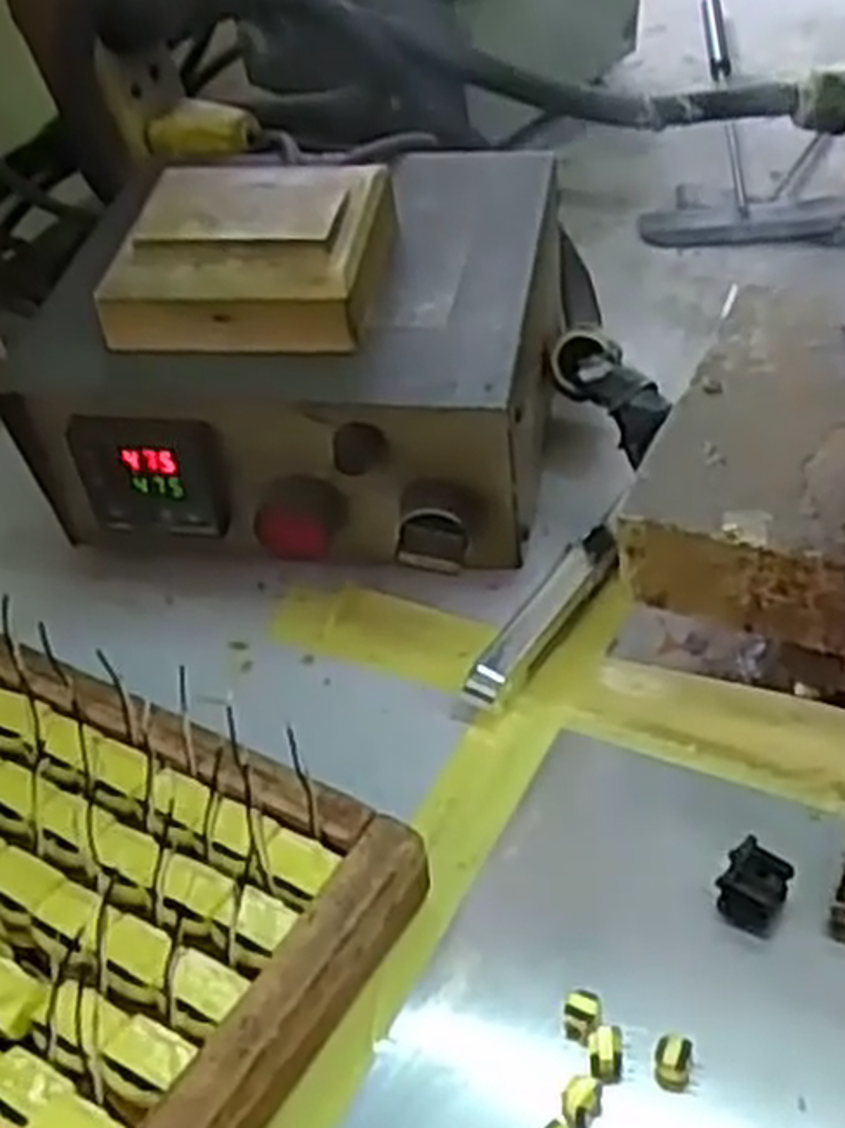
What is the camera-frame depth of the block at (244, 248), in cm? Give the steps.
Edges: (109, 265), (384, 265)
Physical size across the line of sight: about 9.4 cm
Size in the image = 384 - 109 = 275 px
Focal length: about 1280 px
Depth = focal length * physical size / size in the image = 1280 * 9.4 / 275 = 43.8 cm
